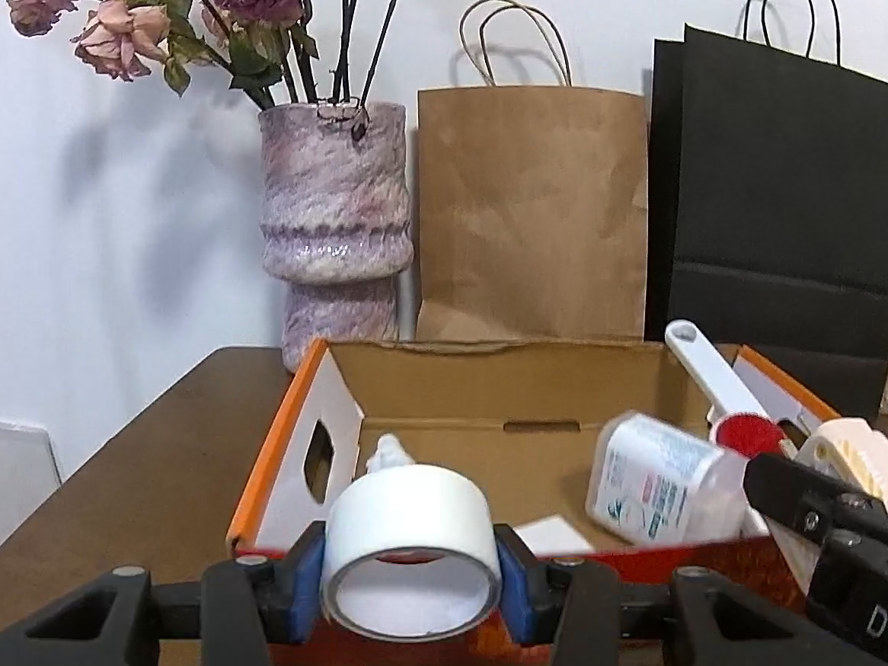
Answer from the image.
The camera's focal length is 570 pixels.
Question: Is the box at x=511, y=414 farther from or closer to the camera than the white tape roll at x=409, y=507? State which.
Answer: farther

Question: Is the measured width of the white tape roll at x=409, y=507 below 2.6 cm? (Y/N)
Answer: N

